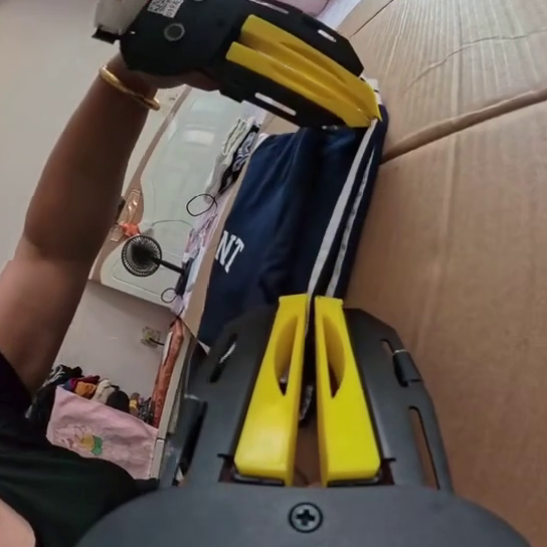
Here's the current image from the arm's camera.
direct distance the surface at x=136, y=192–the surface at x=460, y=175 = 521.7 centimetres.
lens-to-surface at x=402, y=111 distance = 68.7 centimetres.
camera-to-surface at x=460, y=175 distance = 45.4 centimetres.
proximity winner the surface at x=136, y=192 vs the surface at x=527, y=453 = The surface at x=527, y=453.
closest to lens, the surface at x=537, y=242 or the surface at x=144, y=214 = The surface at x=537, y=242.
